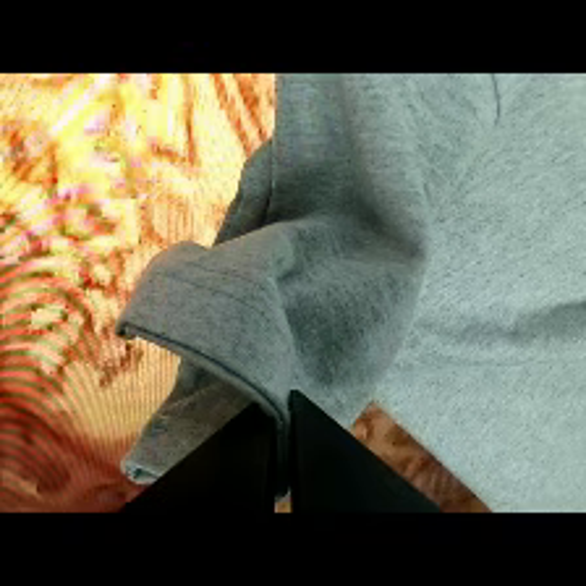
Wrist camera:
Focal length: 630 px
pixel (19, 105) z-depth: 20.1 centimetres
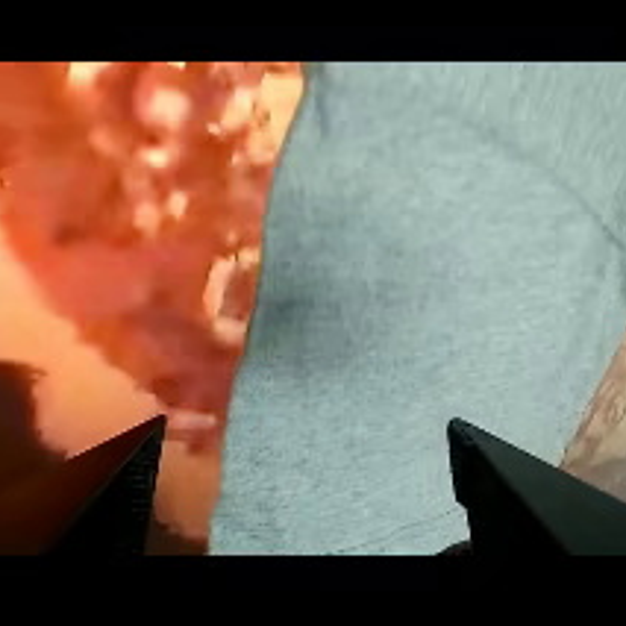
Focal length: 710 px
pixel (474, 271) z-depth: 27.4 centimetres
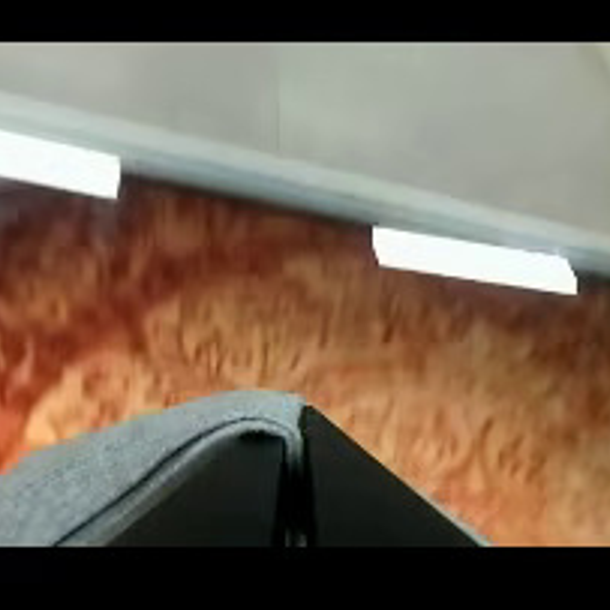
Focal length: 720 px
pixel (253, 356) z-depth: 56.4 centimetres
